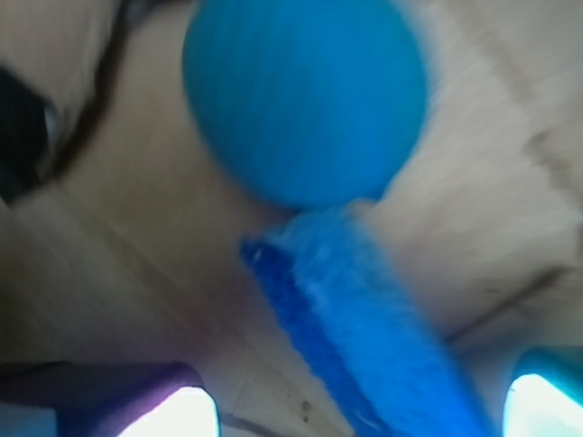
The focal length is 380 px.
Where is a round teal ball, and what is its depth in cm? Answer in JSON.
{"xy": [307, 86], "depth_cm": 5.4}
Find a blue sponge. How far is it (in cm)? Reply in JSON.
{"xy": [348, 316], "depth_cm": 6.2}
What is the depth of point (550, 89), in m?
0.083
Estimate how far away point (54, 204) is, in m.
0.079
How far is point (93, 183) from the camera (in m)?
0.079
